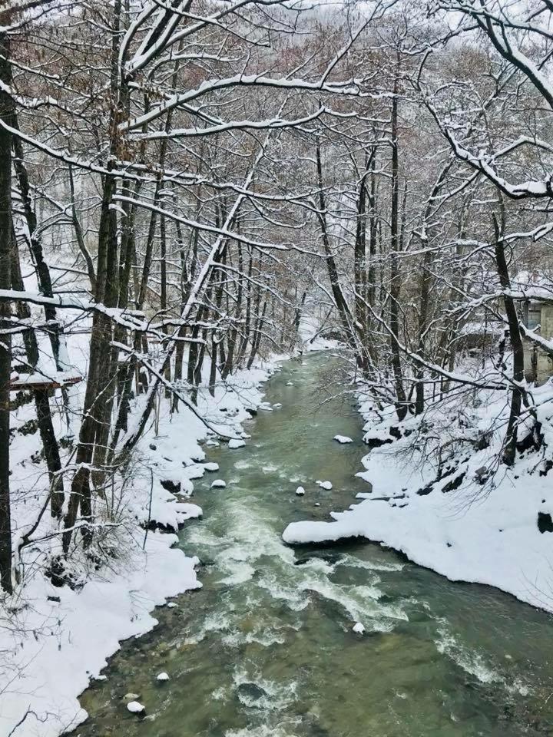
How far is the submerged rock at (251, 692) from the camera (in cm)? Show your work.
Edge pixels: (238, 685), (265, 695)
True size ≈ 34.2 cm
Size in pixels = √((265 - 238)² + (695 - 685)²) = 29 px
Focal length ≈ 510 px
Distance from the camera = focal length × true size / size in pixels = 510 × 34.2 / 29 = 601.4 cm
